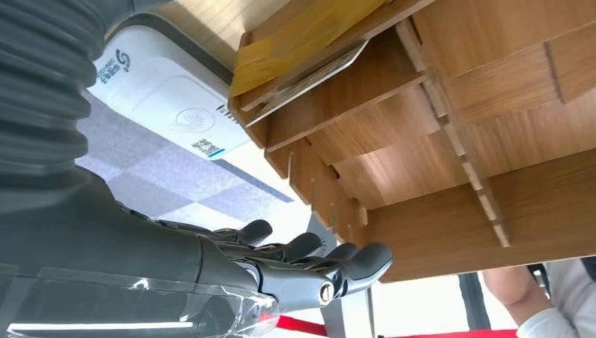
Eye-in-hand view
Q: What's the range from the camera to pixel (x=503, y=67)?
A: Its depth is about 0.155 metres.
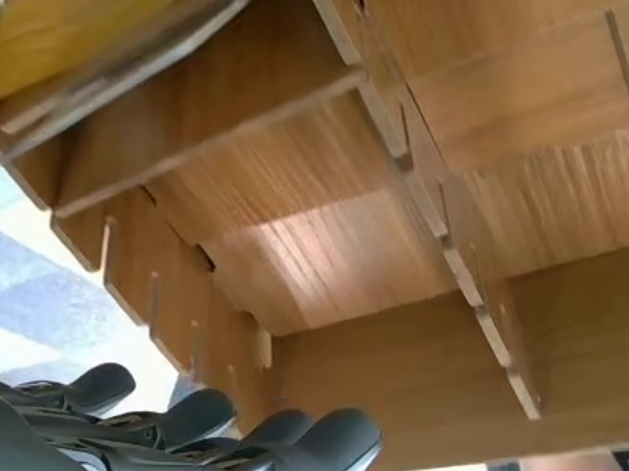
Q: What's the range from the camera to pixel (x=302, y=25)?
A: Its depth is about 0.158 metres.
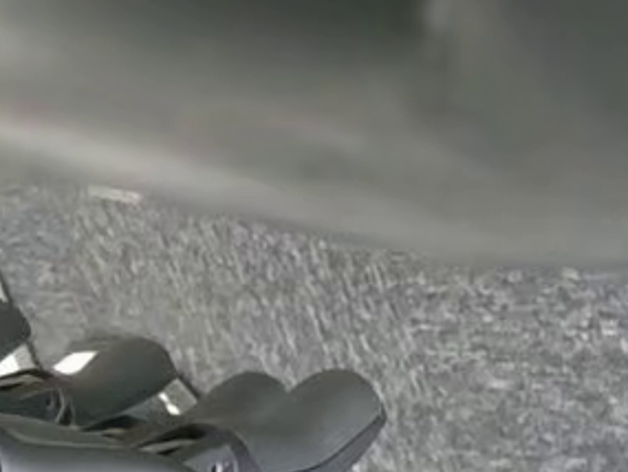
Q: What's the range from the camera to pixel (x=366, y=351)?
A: Its depth is about 0.946 metres.
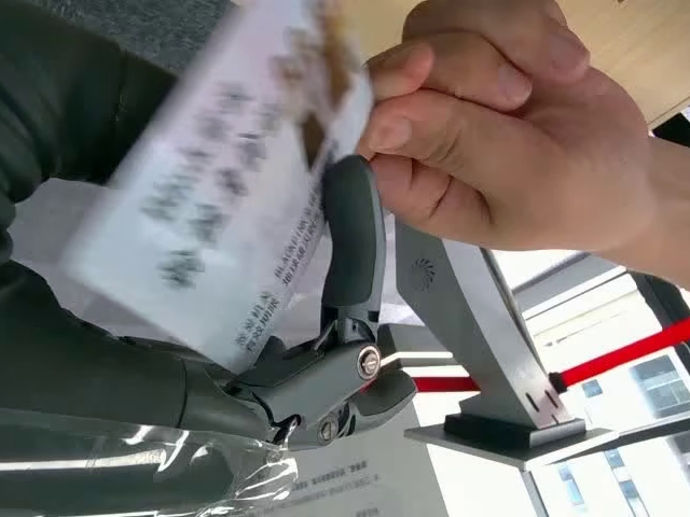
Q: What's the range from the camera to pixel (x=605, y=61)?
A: Its depth is about 0.386 metres.
